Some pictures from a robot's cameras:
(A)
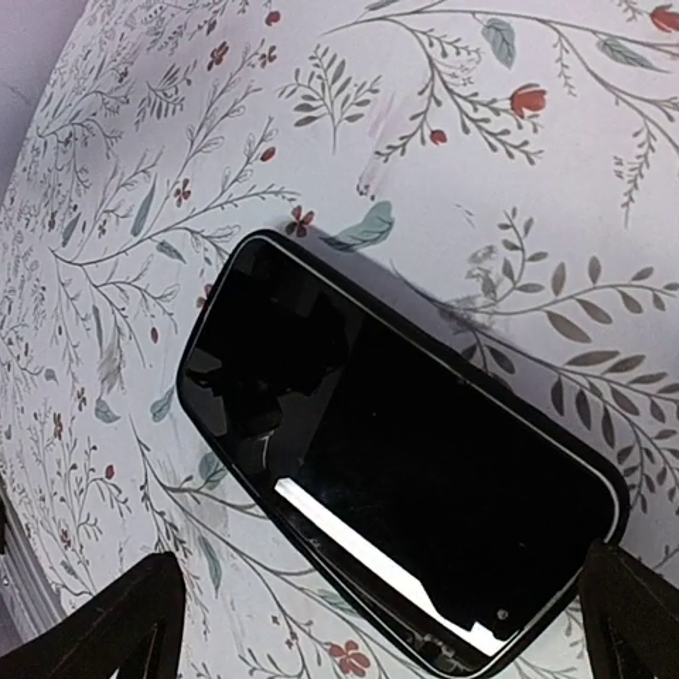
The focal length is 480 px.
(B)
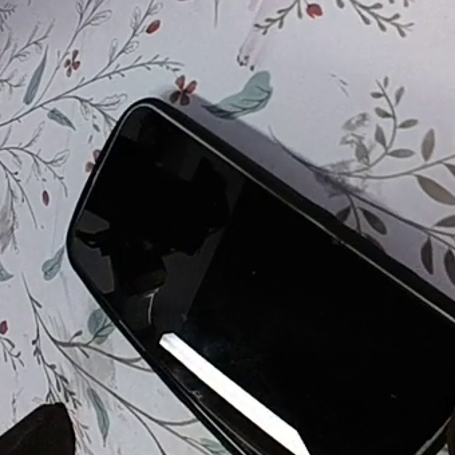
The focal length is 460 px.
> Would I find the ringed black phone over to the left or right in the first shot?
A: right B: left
A
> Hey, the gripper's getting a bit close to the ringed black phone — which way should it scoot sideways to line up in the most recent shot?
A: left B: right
B
